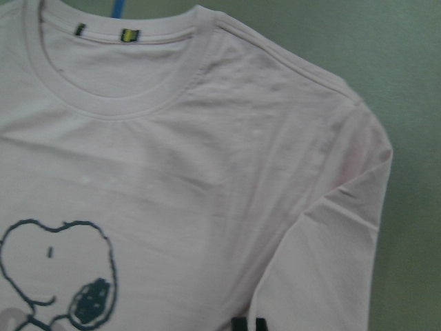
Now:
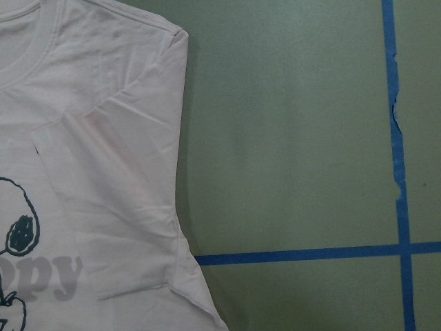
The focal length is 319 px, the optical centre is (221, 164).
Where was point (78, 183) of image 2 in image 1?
[181, 258]
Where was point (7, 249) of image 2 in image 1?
[68, 316]
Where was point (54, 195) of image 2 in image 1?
[146, 264]
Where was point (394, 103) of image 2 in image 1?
out of view
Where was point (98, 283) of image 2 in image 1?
out of view
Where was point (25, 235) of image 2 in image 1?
[96, 305]
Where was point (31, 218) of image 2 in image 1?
[108, 284]
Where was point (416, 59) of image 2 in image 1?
out of view
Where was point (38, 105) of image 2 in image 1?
[159, 148]
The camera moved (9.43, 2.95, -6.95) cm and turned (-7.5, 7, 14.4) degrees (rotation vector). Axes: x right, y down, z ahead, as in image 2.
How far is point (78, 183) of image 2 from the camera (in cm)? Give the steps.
Same point in image 1: (181, 258)
Lens distortion: small
Without the rotation = (181, 258) rotated by (7.5, -7, -14.4) degrees = (162, 227)
Parallax in x = 162 - 78 = 84 px
Pixels from centre = 162 - 221 = -59 px
Depth = (focal length * move right - pixels from centre * move ahead) / parallax = (319 * 9.43 - (-59) * (-6.95)) / 84 = (3008.17 - 410.05) / 84 = 2598.12 / 84 = 30.9 cm
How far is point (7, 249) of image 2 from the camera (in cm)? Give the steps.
Same point in image 1: (68, 316)
Lens distortion: small
Without the rotation = (68, 316) rotated by (7.5, -7, -14.4) degrees = (67, 312)
Parallax in y = 312 - 249 = 63 px
Pixels from centre = 312 - 164 = 148 px
Depth = (focal length * move down - pixels from centre * move ahead) / parallax = (319 * 2.95 - 148 * (-6.95)) / 63 = (941.05 - (-1028.6)) / 63 = 1969.65 / 63 = 31.3 cm
